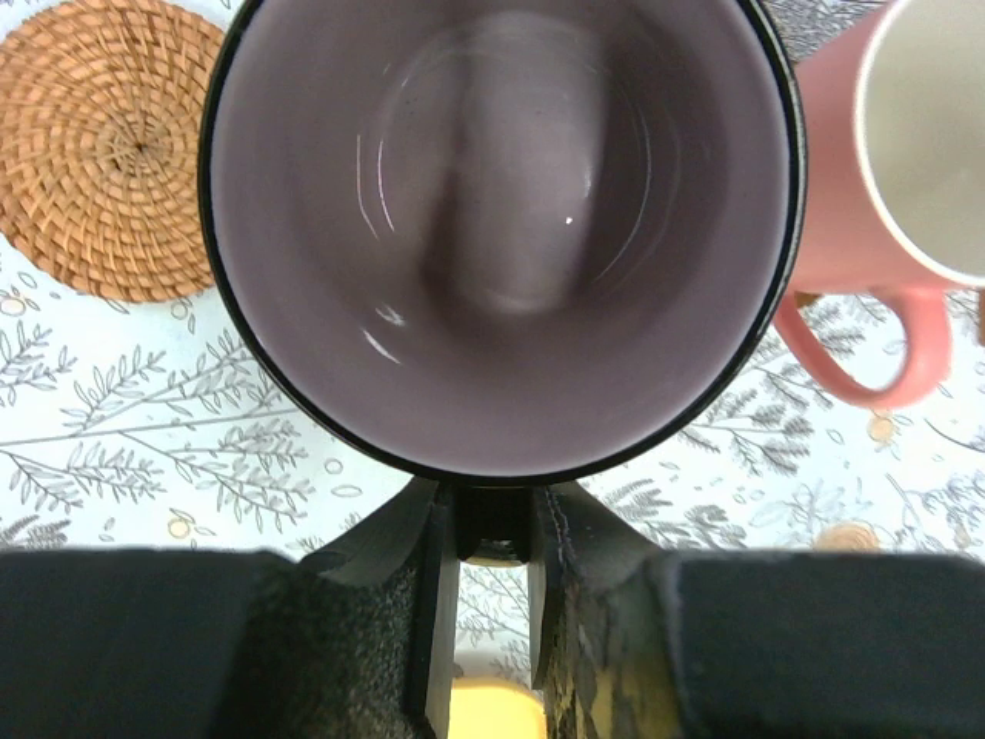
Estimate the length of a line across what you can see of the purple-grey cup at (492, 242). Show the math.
Real size ≈ 8.9 cm
Endpoints: (207, 242), (794, 242)
Size in the image = 794 − 207 = 587 px
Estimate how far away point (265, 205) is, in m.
0.10
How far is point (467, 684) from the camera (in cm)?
24.2
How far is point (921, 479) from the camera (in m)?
0.29
